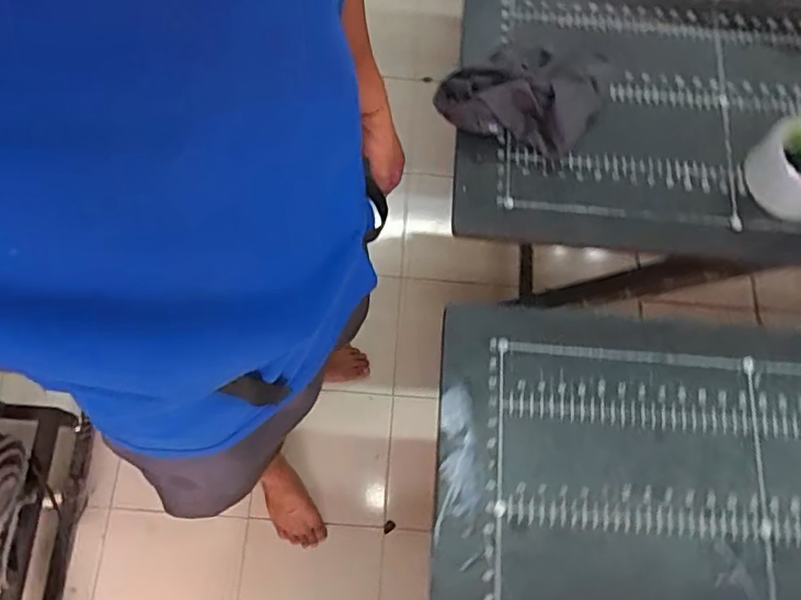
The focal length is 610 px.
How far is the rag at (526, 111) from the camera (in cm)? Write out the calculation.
Opposite edges: (440, 83), (591, 121)
True size: about 17.2 cm
Size in the image = sqrt((591 - 440)^2 + (121 - 83)^2) = 156 px
Depth = focal length * true size / size in the image = 610 * 17.2 / 156 = 67.3 cm
